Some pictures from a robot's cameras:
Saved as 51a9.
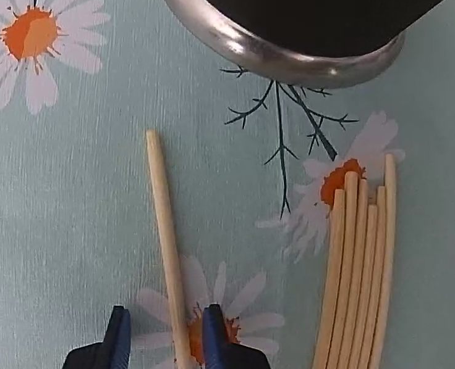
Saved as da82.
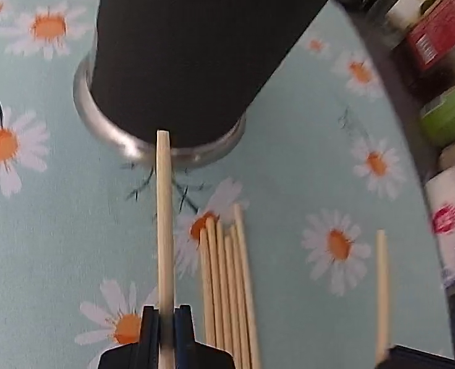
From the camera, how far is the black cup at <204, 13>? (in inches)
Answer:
5.5in
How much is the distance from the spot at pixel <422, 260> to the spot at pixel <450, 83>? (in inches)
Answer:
8.5in
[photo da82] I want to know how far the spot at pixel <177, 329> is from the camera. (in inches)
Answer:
4.1in
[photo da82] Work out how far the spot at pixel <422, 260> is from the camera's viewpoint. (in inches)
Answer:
11.6in
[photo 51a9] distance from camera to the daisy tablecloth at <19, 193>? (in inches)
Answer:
4.6in
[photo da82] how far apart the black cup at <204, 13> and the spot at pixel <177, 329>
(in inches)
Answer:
4.5in
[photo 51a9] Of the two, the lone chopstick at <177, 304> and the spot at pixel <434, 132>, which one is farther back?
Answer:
the spot at pixel <434, 132>
